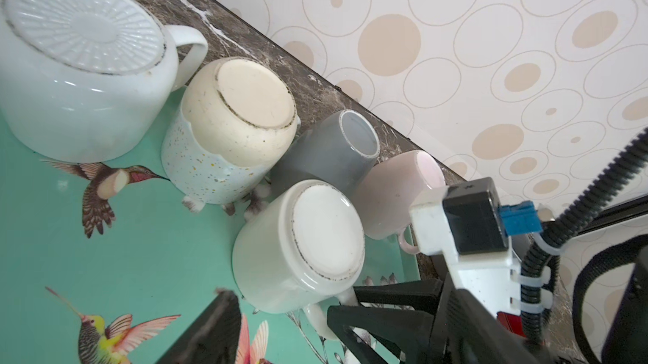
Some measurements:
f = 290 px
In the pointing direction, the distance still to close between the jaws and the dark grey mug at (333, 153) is 16.2 cm.
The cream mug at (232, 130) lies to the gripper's left.
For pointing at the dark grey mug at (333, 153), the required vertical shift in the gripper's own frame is down.
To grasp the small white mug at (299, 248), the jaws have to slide left.
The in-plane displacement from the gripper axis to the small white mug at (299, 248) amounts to 2.7 cm left and 5.5 cm down.
